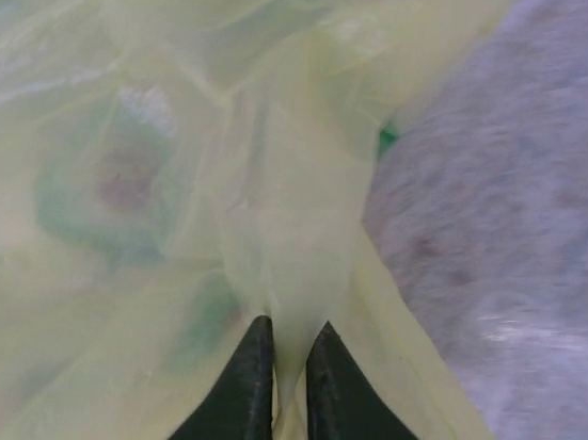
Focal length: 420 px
(1) what is distance of the bag @ (162, 119) to the camera
Tell me briefly.
Solution: Somewhere near 5.8 inches.
(2) tell me up or down in the wrist image to point at the bag @ (162, 119)
Tell me briefly.
Solution: Up, in its own frame.
(3) How far left/right must the TCP travel to sit in line with the bag @ (162, 119)? Tell me briefly.
Solution: Estimate: 1.8 inches to the left.
